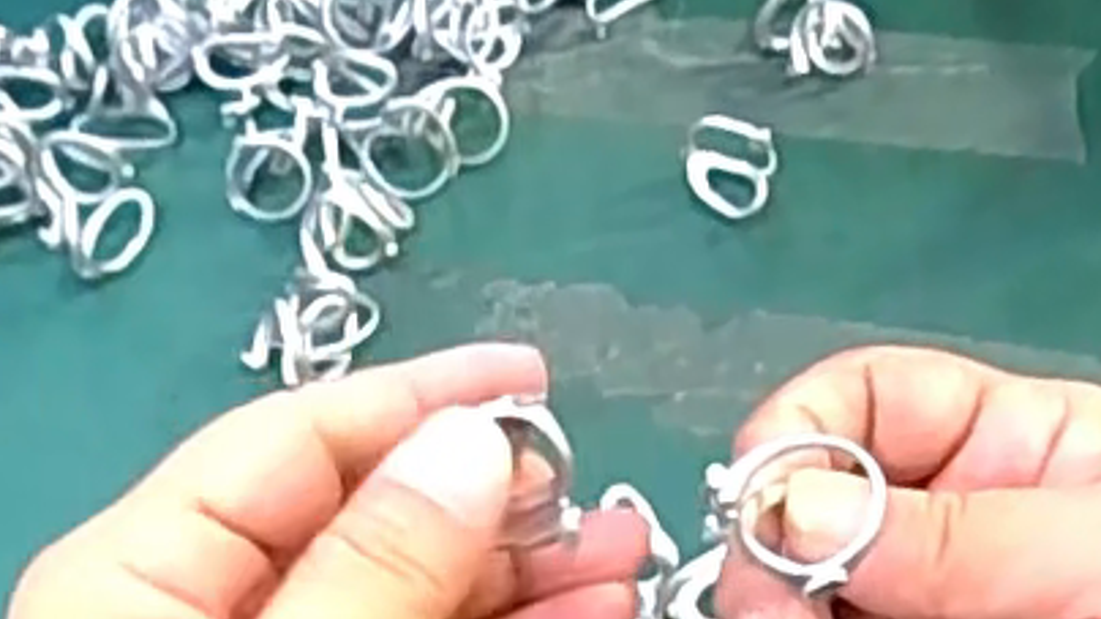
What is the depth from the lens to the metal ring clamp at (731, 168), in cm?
43.3
